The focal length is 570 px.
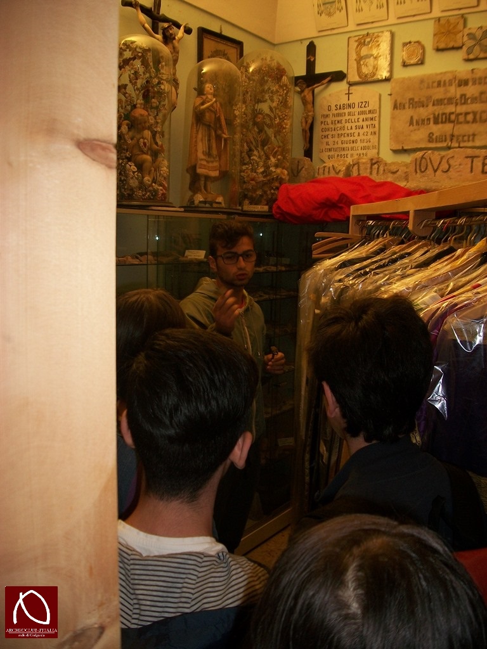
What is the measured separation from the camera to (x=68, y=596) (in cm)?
42

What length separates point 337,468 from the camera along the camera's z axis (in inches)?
75.4

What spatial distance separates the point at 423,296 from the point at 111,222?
1.16 meters

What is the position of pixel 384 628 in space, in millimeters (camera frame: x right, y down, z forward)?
(116, 250, 466)

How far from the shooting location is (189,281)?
9.99 ft

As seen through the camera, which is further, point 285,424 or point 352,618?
point 285,424

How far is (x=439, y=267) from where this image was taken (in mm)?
1634

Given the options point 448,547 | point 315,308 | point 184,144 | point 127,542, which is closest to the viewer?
point 448,547

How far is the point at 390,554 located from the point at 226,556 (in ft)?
1.44

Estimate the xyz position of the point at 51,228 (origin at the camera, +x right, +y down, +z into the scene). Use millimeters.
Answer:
(-134, -67, 395)

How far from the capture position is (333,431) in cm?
186

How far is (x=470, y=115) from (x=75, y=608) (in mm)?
3785

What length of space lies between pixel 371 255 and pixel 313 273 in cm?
23

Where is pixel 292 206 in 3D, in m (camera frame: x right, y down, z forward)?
(0.29, -0.69, 3.31)

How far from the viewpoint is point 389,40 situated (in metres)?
3.76

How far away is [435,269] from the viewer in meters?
1.63

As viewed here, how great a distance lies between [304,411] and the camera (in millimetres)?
2021

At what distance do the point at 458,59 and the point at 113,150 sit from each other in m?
3.80

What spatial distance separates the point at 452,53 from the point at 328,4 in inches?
38.2

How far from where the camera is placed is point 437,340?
4.11 ft

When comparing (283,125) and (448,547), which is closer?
(448,547)

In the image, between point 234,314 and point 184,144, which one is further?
point 184,144

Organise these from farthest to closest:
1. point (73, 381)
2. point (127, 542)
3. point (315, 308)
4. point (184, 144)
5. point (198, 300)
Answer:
point (184, 144) > point (198, 300) > point (315, 308) > point (127, 542) > point (73, 381)
